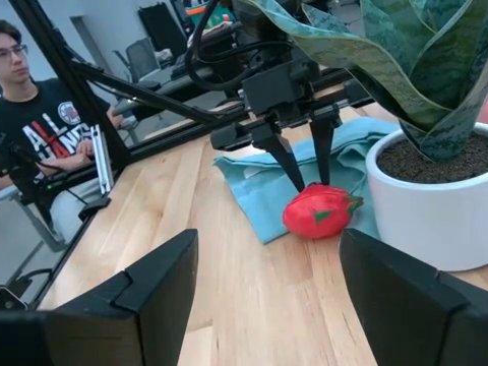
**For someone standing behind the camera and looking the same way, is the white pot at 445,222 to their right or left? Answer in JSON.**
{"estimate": "right"}

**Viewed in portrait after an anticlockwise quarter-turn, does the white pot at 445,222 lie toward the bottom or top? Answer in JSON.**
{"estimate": "top"}

